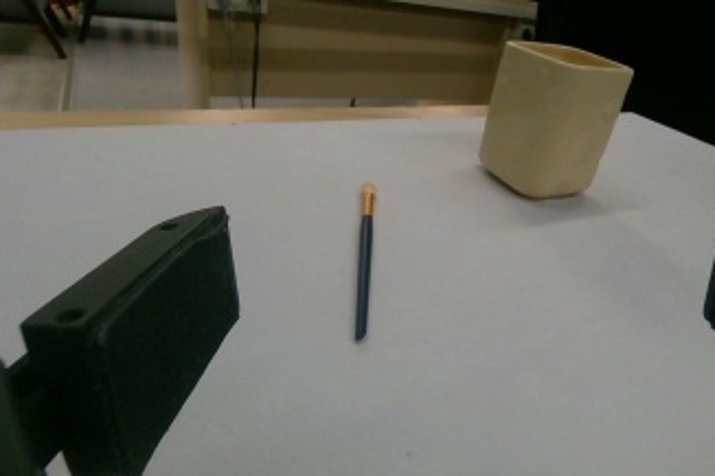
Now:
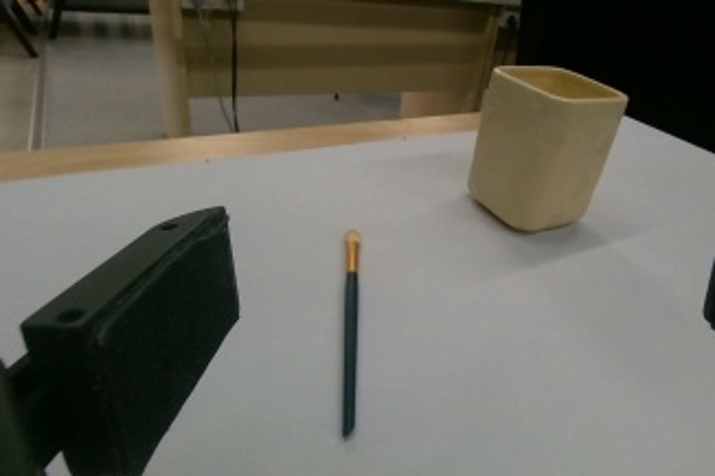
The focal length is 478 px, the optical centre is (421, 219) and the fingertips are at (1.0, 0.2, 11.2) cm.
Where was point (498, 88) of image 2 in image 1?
[511, 59]
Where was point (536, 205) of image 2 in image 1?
[543, 171]
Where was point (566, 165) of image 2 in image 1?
[573, 131]
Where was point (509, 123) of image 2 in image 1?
[520, 91]
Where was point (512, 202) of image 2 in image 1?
[521, 169]
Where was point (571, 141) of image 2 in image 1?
[578, 107]
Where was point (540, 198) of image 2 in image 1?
[547, 164]
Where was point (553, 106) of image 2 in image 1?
[562, 71]
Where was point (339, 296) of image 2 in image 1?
[354, 235]
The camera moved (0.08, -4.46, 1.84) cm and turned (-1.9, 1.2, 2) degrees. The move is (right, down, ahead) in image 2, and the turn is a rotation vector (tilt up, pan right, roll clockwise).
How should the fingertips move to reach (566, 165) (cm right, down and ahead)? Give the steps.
Match in image 1: (573, 131)
Lens distortion: small
With the camera's turn undone = (573, 131) rotated by (1.9, -1.2, -2) degrees = (560, 110)
Shift in y = 110 - 165 = -55 px
Pixels from centre = 110 - 219 = -109 px
Depth = (focal length * move down - pixels from centre * move ahead) / shift = (478 * (-4.46) - (-109) * 1.84) / (-55) = (-2131.88 - (-200.56)) / (-55) = -1931.32 / (-55) = 35.1 cm
Right of the camera = (x - centre x) * depth / focal length = (566 - 421) * 35.1 / 478 = 10.6 cm
Down from the camera = (y - centre y) * depth / focal length = (165 - 219) * 35.1 / 478 = -4.0 cm
Offset = (right, down, depth) - fingertips = (10.6, -4.0, 35.1) - (1.0, 0.2, 11.2) = (9.6, -4.2, 23.9) cm
Would closing now pinch that exact spot? no
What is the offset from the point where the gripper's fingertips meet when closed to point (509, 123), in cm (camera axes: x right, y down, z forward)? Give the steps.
Match in image 1: (520, 91)
Lens distortion: small
With the camera's turn undone = (520, 91) rotated by (1.9, -1.2, -2) degrees = (506, 71)
Shift in y = 71 - 123 = -52 px
Pixels from centre = 71 - 219 = -148 px
Depth = (focal length * move down - pixels from centre * move ahead) / shift = (478 * (-4.46) - (-148) * 1.84) / (-52) = (-2131.88 - (-272.32)) / (-52) = -1859.56 / (-52) = 35.8 cm
Right of the camera = (x - centre x) * depth / focal length = (509 - 421) * 35.8 / 478 = 6.6 cm
Down from the camera = (y - centre y) * depth / focal length = (123 - 219) * 35.8 / 478 = -7.2 cm
Offset = (right, down, depth) - fingertips = (6.6, -7.2, 35.8) - (1.0, 0.2, 11.2) = (5.6, -7.4, 24.6) cm
Would closing now pinch that exact spot? no
